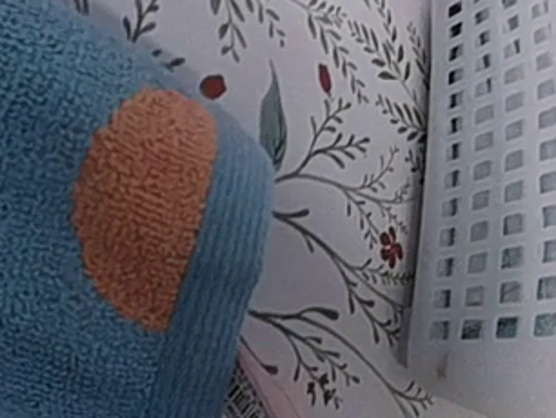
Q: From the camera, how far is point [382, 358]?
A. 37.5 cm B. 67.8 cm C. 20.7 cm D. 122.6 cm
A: C
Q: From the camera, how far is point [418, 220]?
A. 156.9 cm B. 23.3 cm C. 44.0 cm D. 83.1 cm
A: B
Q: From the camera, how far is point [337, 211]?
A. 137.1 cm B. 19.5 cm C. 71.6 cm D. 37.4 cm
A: B
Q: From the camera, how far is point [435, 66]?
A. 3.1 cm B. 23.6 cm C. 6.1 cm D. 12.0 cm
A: B
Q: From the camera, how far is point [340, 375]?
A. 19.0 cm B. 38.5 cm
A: A
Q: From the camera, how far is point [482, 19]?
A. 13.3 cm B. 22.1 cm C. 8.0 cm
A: B
